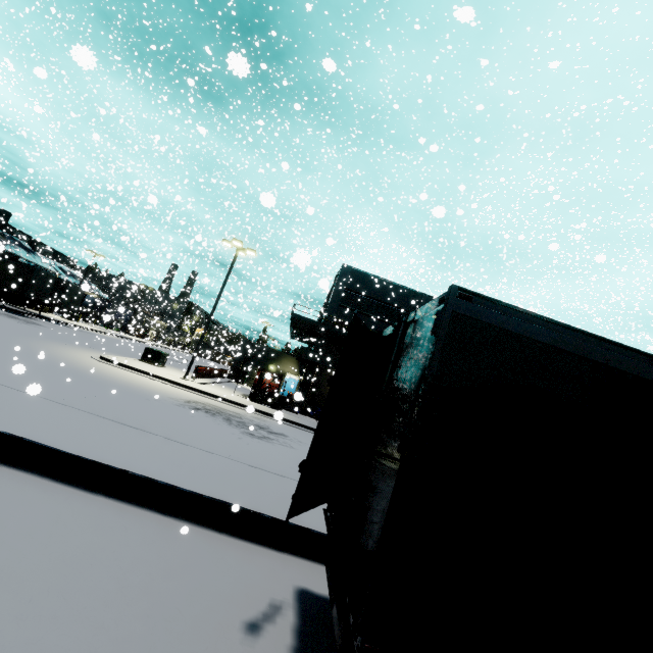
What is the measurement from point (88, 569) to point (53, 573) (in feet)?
1.08

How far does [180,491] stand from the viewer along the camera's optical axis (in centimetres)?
554

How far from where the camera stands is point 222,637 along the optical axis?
3473 mm

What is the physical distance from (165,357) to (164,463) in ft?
66.9

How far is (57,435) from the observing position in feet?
19.6

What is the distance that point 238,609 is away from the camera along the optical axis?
12.9 ft

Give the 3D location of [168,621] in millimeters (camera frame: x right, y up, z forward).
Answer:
(-1657, -3105, 3432)

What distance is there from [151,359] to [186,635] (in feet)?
76.4

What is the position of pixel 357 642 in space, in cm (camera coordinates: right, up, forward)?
(22, -228, 235)

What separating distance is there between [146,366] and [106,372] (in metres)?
5.86

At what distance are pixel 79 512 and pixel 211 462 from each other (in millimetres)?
2803

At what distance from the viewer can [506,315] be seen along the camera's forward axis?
2791 mm

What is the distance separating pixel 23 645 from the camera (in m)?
2.73

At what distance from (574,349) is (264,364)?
37562 millimetres

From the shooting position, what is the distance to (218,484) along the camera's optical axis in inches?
246

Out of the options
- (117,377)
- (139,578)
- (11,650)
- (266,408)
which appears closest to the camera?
(11,650)

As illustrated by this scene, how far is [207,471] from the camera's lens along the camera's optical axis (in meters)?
6.68

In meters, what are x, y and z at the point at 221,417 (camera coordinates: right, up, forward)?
(-4.62, -4.04, 14.43)

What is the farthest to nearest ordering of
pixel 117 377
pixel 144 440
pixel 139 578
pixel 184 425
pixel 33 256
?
pixel 33 256, pixel 117 377, pixel 184 425, pixel 144 440, pixel 139 578

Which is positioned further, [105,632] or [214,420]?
[214,420]

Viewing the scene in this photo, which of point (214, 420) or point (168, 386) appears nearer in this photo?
point (214, 420)

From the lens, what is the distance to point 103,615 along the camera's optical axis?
3246 millimetres
